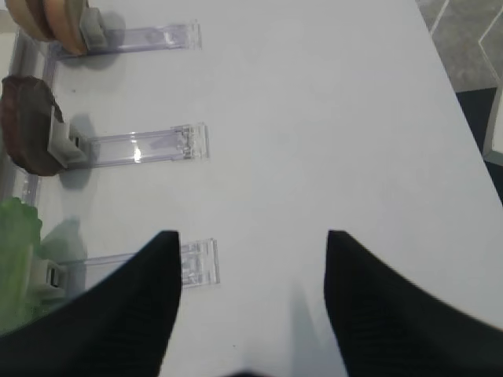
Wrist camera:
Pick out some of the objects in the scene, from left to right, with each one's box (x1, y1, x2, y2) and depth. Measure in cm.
green toy lettuce: [0, 198, 42, 335]; 29.5 cm
toy bread slice: [6, 0, 54, 42]; 35.9 cm
toy bread slice: [43, 0, 89, 56]; 37.3 cm
clear plastic rail: [61, 239, 220, 298]; 33.9 cm

